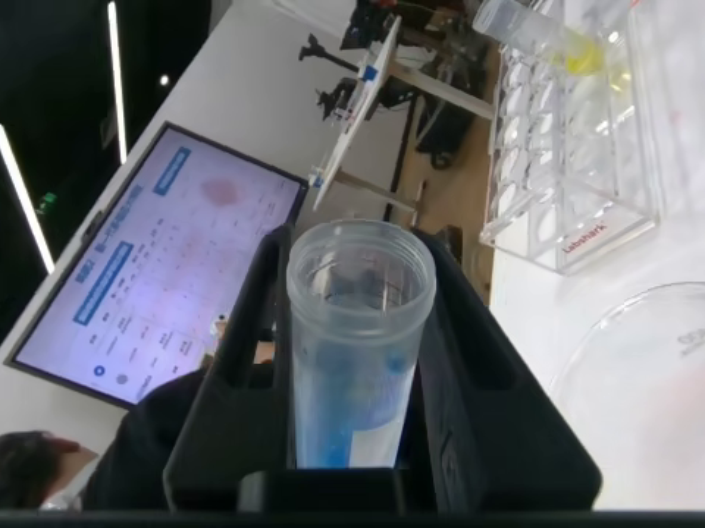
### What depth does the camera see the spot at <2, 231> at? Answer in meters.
4.233 meters

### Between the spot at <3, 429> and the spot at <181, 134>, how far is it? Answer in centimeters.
216.7 centimeters

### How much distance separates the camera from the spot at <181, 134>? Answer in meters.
3.346 meters

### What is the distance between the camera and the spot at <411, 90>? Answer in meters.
3.204 meters

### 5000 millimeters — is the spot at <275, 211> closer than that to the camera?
yep

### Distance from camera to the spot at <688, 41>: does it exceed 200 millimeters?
yep

